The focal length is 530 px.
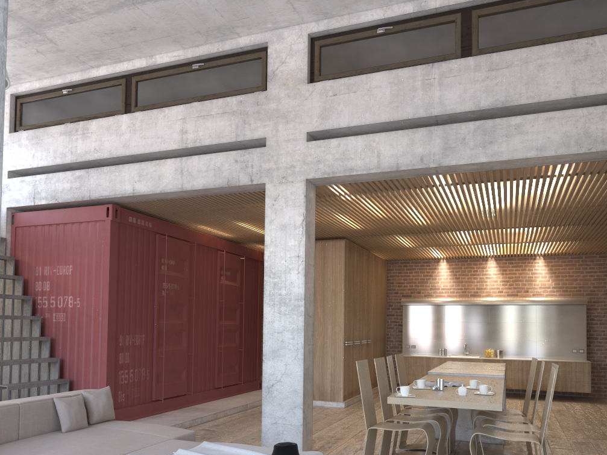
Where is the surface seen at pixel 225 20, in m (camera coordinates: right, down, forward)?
(-0.92, -2.41, 6.68)

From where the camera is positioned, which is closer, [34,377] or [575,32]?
[575,32]

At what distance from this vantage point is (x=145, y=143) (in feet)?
24.0

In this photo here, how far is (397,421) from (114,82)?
19.6 feet

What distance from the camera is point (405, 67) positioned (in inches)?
246

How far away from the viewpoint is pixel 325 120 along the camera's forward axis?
640 cm

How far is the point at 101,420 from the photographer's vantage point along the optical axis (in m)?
5.32

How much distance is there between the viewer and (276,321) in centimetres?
617

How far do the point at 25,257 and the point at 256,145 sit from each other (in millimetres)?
4005

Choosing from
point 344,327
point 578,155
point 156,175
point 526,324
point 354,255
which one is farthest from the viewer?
point 526,324

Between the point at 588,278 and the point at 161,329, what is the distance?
9584mm

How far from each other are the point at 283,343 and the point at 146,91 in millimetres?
4006

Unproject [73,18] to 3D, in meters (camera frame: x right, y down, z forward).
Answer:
(-2.72, -2.44, 6.68)

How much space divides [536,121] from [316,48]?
8.83 ft

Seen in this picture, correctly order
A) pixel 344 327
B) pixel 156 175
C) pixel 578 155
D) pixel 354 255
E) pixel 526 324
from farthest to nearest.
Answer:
pixel 526 324, pixel 354 255, pixel 344 327, pixel 156 175, pixel 578 155

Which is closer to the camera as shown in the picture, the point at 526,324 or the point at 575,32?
the point at 575,32

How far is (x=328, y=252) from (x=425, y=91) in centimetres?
473

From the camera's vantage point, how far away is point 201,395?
9.20m

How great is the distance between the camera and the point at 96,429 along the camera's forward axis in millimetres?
4990

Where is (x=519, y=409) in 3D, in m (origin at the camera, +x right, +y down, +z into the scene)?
(4.09, 3.42, 9.62)

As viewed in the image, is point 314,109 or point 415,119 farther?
point 314,109

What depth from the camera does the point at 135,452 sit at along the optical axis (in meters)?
4.24

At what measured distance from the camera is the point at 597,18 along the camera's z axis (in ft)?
18.4
